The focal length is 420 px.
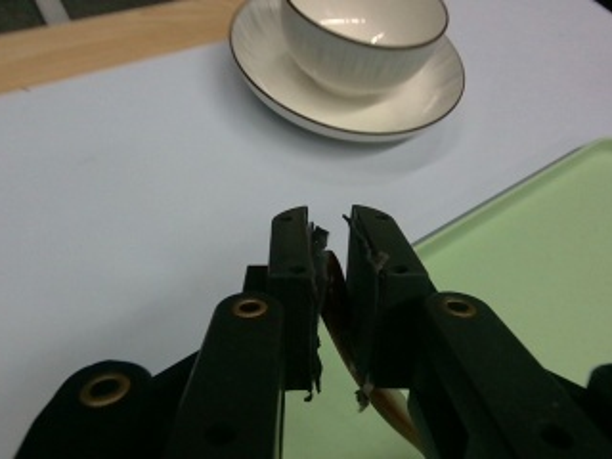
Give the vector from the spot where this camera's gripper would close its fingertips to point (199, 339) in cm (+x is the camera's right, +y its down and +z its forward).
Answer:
(-6.0, 5.4, 9.7)

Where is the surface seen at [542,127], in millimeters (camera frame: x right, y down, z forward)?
(200, -87, 358)

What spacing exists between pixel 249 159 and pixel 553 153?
246 mm

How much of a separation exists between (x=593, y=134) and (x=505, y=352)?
1.273 ft

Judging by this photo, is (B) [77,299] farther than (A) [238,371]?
Yes

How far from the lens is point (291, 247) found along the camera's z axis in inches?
3.51

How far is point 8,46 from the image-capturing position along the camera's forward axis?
321mm

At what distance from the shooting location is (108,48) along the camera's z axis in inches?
13.43

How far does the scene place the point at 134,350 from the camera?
0.200 meters

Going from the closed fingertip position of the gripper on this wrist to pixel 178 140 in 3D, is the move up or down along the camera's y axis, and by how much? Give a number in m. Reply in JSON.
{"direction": "up", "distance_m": 0.062}

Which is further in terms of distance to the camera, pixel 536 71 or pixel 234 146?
pixel 536 71

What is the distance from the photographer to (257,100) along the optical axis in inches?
12.23

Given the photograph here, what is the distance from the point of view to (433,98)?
12.46 inches

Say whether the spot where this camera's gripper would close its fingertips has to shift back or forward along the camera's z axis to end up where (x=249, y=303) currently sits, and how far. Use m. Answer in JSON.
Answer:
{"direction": "back", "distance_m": 0.038}

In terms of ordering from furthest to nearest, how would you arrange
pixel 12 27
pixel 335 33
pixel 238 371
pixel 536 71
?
pixel 12 27
pixel 536 71
pixel 335 33
pixel 238 371

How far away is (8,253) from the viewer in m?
0.213

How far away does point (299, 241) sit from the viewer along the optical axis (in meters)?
0.092

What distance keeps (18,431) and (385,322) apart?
181 millimetres

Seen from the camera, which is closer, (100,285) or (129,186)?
(100,285)

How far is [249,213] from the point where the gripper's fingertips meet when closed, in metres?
0.150

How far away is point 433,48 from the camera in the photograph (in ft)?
0.886

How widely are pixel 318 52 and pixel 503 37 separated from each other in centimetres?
26.6

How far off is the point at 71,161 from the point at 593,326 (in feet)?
1.097

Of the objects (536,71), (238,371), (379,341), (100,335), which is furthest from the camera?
(536,71)

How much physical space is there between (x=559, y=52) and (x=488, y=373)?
486mm

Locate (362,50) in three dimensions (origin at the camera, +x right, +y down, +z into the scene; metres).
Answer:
(0.034, -0.108, 0.252)

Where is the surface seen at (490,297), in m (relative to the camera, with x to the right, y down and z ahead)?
(0.110, 0.041, 0.251)
